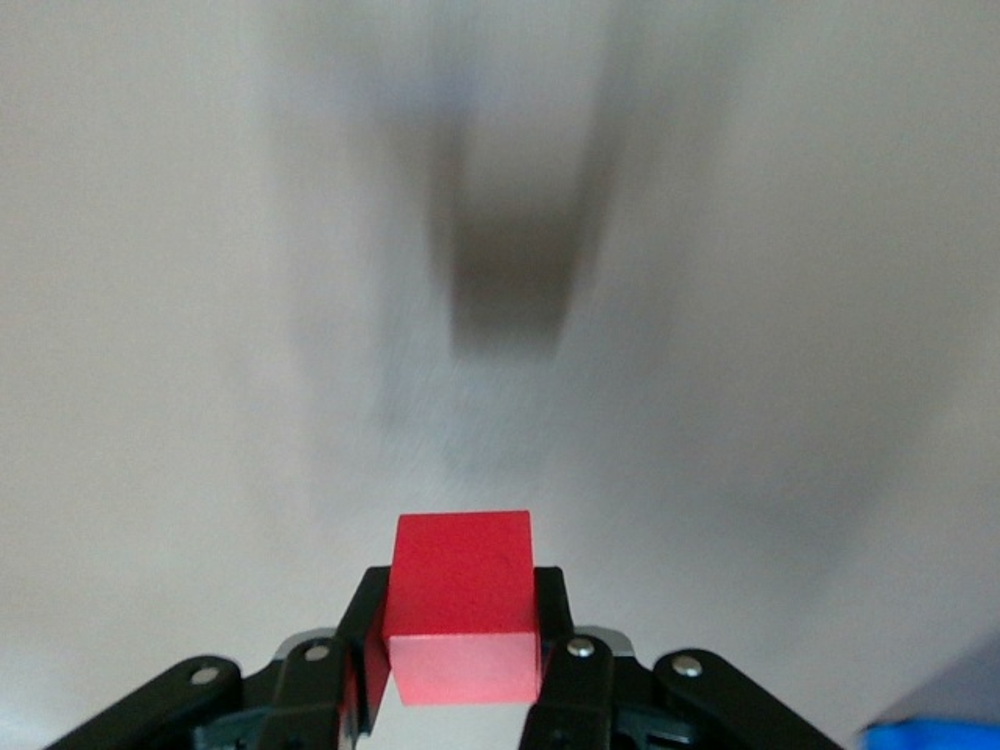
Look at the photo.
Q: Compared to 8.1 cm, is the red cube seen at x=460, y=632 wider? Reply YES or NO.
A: NO
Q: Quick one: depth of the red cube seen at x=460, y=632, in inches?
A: 5.4 in, roughly.
